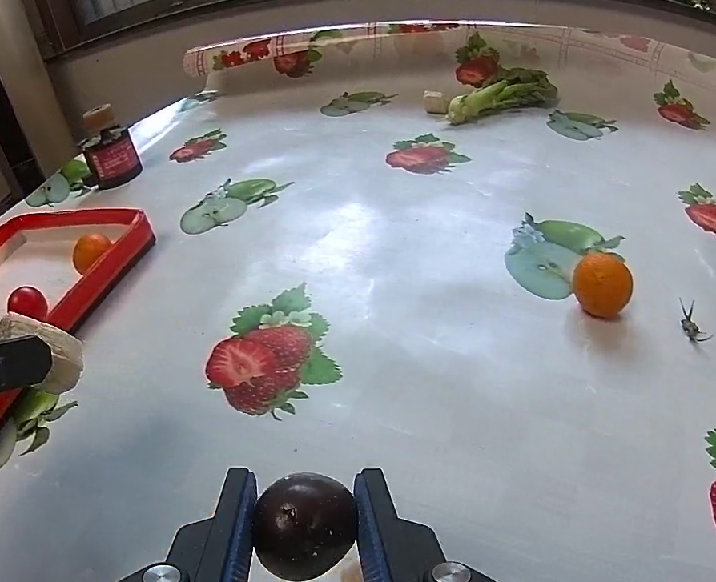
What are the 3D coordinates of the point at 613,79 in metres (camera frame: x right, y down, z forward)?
(0.335, -0.282, 0.538)

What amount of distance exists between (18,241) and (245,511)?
0.476 meters

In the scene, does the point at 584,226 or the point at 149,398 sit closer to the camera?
the point at 149,398

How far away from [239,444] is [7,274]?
1.107 ft

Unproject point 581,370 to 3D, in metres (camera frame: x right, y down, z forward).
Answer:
(0.114, 0.037, 0.231)

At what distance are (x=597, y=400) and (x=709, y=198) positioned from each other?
10.94 inches

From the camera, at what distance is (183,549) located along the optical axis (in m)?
0.077

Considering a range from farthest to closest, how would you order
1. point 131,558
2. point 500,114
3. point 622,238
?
1. point 500,114
2. point 622,238
3. point 131,558

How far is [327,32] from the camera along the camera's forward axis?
0.581 m

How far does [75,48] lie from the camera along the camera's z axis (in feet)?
5.629

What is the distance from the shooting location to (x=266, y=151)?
1.613ft

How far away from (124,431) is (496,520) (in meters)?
0.188

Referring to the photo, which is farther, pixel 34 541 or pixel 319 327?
pixel 319 327

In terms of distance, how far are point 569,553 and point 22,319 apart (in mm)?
241

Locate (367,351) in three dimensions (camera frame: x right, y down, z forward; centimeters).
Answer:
(0.5, 3.2, 25.7)

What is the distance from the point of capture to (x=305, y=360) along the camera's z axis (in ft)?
0.841

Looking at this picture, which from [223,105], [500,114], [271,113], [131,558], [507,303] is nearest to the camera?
[131,558]

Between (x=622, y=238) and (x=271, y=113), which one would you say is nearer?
(x=622, y=238)

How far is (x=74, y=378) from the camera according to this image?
18.2cm

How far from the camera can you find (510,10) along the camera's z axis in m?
1.134

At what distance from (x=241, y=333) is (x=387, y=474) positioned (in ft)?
0.407

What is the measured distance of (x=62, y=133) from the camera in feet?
5.955

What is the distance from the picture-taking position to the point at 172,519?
0.188 m
